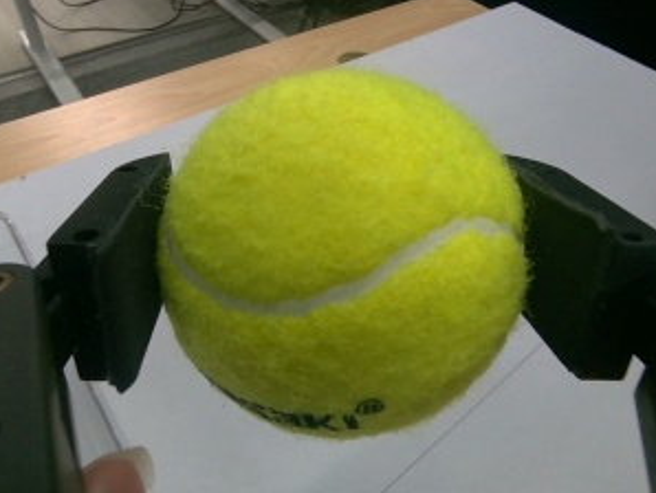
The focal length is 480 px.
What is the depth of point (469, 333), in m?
0.062
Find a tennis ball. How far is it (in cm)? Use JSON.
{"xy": [342, 256], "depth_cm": 5.6}
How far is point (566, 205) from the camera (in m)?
0.083
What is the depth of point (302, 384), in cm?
6.0
